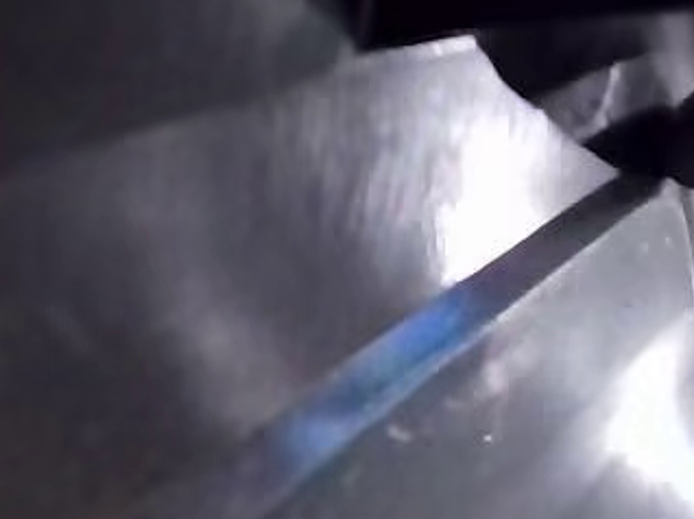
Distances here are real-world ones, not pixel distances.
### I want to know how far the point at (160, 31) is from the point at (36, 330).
approximately 3.6 centimetres

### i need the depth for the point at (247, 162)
approximately 6.6 centimetres

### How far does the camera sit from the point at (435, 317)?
approximately 7.6 centimetres

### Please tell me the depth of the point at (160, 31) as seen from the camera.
approximately 5.9 centimetres

